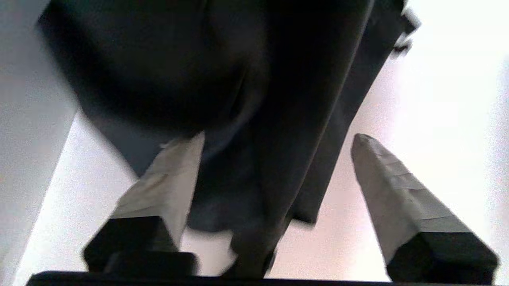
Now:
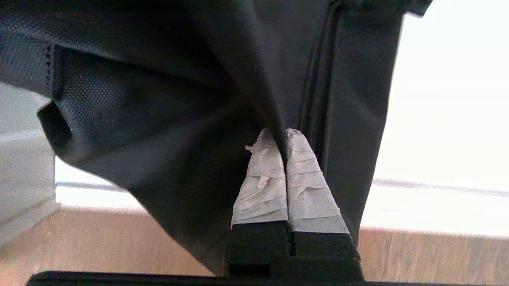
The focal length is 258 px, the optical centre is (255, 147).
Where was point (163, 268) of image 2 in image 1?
out of view
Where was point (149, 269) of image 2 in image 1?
out of view
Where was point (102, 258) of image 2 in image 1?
out of view
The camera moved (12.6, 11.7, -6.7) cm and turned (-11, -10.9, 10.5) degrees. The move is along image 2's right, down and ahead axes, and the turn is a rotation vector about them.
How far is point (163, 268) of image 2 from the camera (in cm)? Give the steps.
In image 1: out of view, so can't triangulate
Depth ≈ 43.1 cm
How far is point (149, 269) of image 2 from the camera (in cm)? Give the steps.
In image 1: out of view, so can't triangulate
Depth ≈ 42.6 cm
